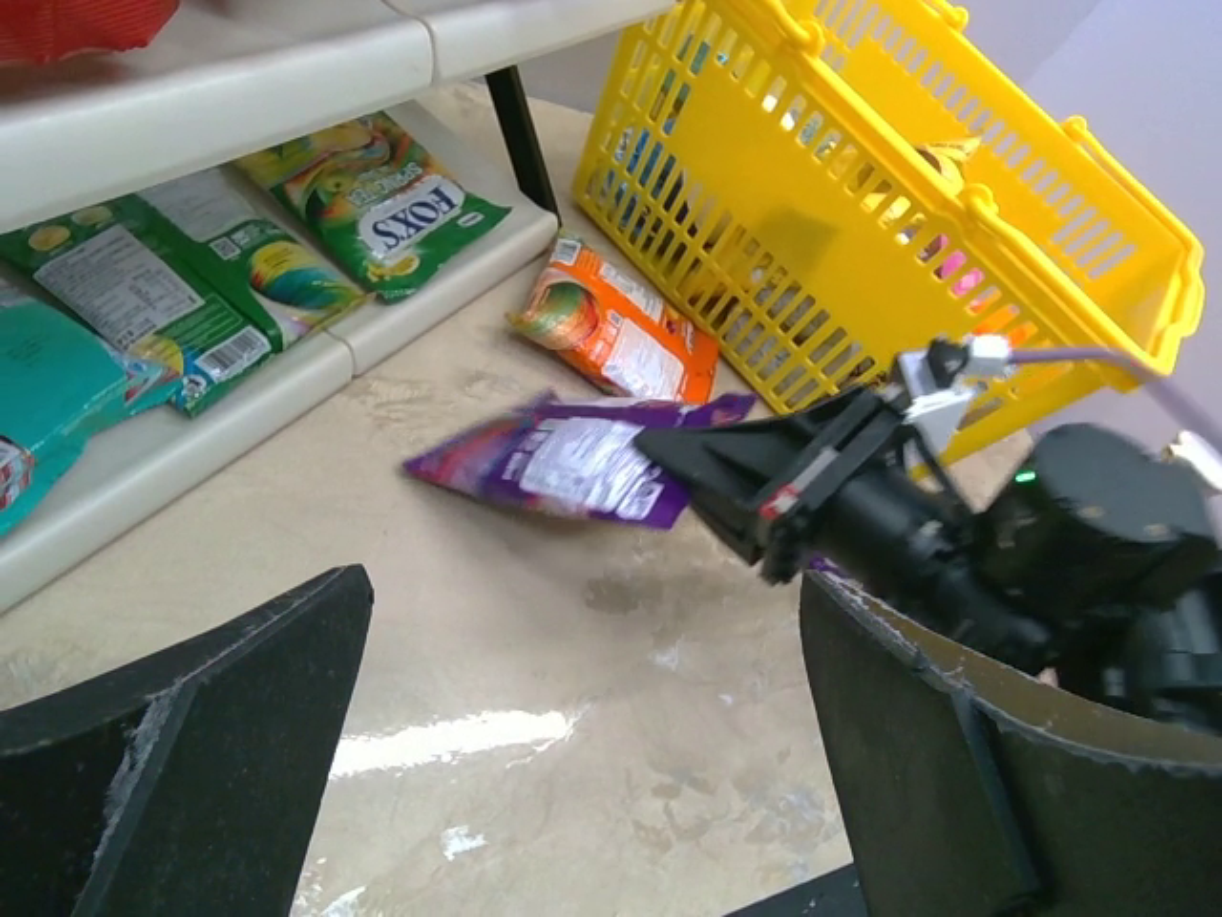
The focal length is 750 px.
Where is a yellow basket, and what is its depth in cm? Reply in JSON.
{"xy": [753, 170], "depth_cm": 52.5}
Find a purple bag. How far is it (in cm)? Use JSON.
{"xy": [554, 457], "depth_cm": 40.3}
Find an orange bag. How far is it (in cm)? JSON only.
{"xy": [608, 325], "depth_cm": 53.9}
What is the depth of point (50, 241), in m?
0.37
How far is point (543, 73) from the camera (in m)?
0.69
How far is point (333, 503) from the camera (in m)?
0.41
